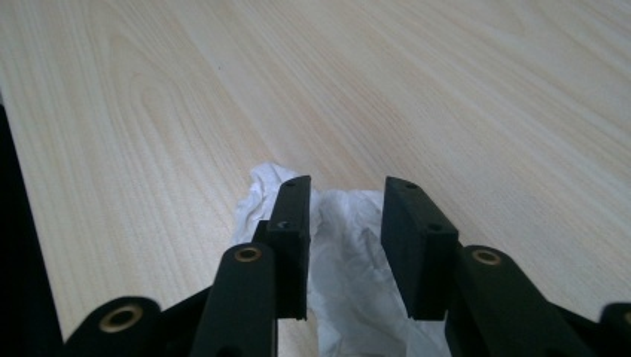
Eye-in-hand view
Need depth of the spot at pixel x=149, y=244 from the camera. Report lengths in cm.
Close to 13.3 cm.
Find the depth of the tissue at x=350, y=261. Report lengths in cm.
Looks like 10.1 cm.
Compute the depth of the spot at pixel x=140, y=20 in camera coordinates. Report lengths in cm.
Estimated at 19.1 cm.
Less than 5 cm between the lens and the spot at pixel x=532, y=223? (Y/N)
N.
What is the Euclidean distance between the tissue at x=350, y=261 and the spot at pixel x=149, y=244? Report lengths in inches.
Somewhere around 3.4 in.
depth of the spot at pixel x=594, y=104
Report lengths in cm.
That's 13.3 cm.
